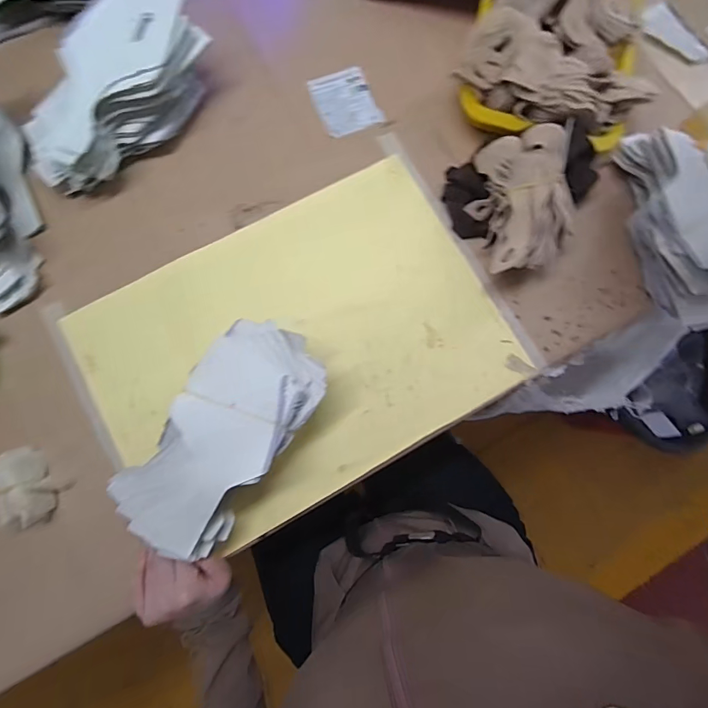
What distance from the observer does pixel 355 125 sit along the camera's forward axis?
21.31 inches

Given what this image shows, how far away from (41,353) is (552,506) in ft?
4.10

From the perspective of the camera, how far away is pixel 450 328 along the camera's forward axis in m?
0.50

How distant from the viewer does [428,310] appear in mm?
503

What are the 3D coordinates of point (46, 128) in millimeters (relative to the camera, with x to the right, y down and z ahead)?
(-322, -236, 455)

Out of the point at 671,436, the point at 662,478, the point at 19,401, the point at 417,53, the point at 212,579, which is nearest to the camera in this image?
the point at 212,579

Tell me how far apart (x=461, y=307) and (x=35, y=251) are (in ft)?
1.60

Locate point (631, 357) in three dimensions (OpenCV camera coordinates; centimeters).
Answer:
(44.5, 0.5, 69.7)

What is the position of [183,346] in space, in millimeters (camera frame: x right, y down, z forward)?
(-183, -8, 467)

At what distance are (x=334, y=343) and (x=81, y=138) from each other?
1.097 ft

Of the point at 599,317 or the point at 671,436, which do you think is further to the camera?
the point at 671,436

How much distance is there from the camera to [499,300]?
20.03 inches

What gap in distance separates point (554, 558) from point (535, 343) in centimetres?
97.3

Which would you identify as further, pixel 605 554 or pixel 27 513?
pixel 605 554

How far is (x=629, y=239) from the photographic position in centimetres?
52.3

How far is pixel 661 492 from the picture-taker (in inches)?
43.51

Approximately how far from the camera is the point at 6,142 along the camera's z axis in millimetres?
487

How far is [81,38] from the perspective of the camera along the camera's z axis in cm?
43.4

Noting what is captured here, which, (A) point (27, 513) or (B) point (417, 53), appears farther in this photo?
(B) point (417, 53)

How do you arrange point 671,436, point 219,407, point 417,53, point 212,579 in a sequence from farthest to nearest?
point 671,436
point 417,53
point 212,579
point 219,407

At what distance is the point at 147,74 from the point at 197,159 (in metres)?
0.09

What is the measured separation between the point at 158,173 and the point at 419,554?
510 millimetres

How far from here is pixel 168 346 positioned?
1.522ft
